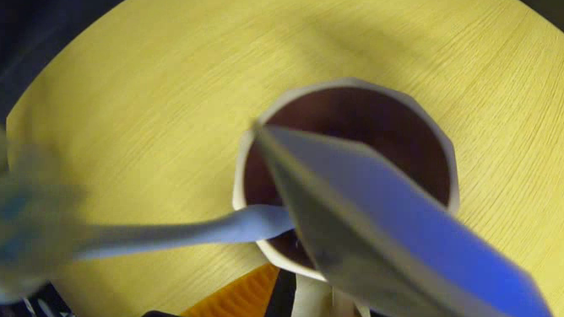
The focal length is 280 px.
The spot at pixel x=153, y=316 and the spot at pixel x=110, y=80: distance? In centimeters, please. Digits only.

28.8

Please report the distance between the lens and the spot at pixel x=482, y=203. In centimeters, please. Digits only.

16.2

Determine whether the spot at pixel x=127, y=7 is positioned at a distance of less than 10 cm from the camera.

No.

